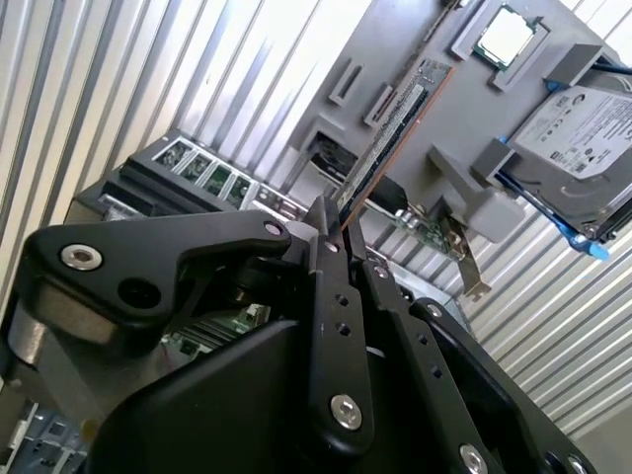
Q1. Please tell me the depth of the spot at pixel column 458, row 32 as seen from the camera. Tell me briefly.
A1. About 31.8 centimeters from the camera.

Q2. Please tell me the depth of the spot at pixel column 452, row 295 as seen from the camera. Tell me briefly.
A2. About 45.3 centimeters from the camera.

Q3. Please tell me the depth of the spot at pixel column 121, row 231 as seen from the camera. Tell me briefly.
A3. About 7.7 centimeters from the camera.

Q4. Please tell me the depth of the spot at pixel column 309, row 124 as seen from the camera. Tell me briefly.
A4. About 35.9 centimeters from the camera.

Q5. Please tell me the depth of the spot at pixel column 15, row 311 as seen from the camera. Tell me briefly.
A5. About 6.8 centimeters from the camera.

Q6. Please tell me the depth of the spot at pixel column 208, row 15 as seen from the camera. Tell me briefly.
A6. About 32.1 centimeters from the camera.

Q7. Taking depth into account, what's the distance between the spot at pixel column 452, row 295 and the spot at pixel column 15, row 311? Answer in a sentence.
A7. The distance is about 44.4 centimeters.

